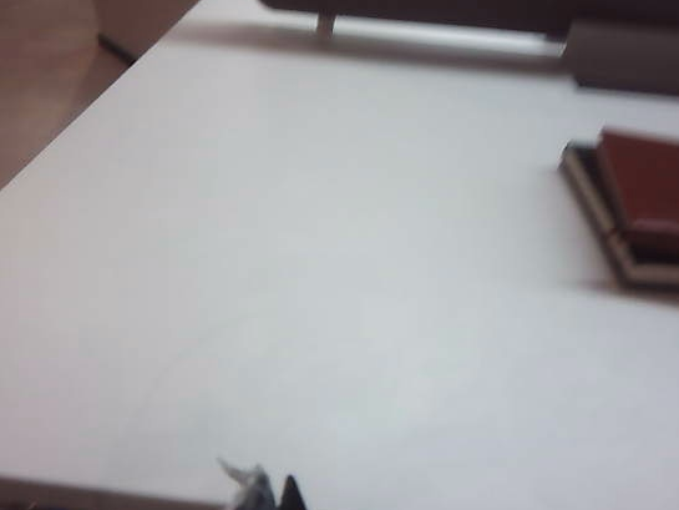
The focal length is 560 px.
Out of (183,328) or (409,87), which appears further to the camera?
(409,87)

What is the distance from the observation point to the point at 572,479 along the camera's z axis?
27.2 cm

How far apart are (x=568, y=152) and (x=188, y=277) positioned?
0.35 meters

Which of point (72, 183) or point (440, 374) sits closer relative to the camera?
point (440, 374)

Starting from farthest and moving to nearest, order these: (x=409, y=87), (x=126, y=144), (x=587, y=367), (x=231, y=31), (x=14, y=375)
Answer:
(x=231, y=31) > (x=409, y=87) > (x=126, y=144) > (x=587, y=367) > (x=14, y=375)

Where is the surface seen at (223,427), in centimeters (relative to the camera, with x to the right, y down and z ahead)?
(-5.8, 8.6, 28.1)

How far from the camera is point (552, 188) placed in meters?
0.49

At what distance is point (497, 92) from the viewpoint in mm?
658

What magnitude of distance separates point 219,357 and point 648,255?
288mm

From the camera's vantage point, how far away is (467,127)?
57.9 centimetres

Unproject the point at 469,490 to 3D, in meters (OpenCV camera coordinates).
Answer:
(0.060, 0.110, 0.263)

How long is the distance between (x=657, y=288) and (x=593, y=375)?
0.11 m

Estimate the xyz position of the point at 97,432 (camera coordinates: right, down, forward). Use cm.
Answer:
(-11.9, 8.7, 27.5)

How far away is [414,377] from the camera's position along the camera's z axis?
0.32 m

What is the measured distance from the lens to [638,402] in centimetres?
31.2

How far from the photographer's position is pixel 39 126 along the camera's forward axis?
214.1 centimetres

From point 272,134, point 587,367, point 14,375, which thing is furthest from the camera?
point 272,134

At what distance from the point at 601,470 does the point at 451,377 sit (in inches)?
3.32

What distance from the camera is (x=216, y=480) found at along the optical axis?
0.849 feet

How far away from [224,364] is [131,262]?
11.3cm

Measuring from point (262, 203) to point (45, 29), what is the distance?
10.318 ft

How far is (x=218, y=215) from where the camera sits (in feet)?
1.40

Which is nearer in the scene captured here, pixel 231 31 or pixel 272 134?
pixel 272 134
